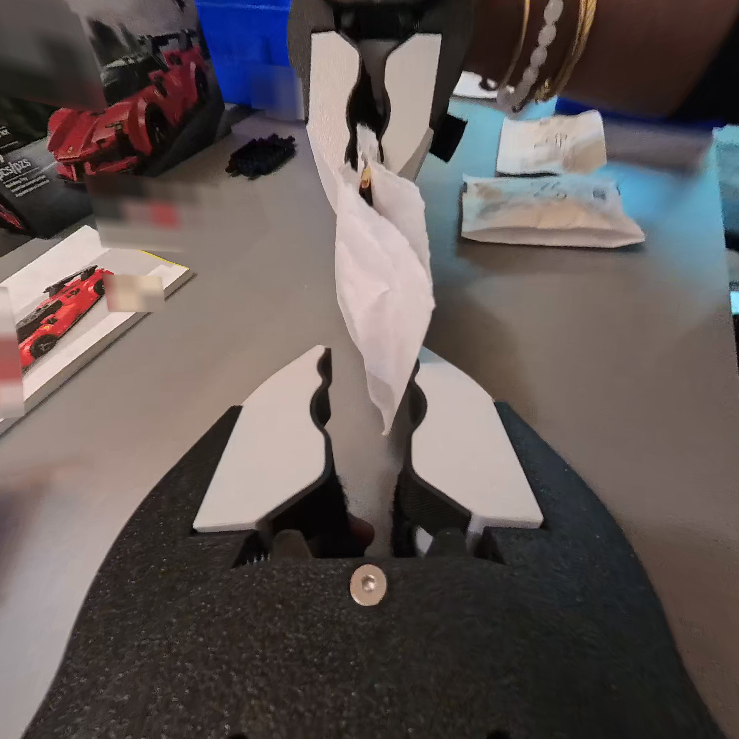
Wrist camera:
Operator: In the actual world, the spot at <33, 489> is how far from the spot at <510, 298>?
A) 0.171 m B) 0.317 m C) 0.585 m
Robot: B)
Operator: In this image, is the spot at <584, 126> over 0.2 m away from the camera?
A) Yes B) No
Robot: A)
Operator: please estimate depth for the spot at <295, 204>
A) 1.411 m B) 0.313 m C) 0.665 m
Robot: B)
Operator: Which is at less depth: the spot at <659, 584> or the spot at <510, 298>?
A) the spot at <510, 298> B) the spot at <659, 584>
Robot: B)
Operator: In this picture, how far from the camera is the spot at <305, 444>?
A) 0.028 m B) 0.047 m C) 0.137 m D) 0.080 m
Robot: D)
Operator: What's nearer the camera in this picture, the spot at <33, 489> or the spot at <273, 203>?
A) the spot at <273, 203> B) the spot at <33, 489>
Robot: B)
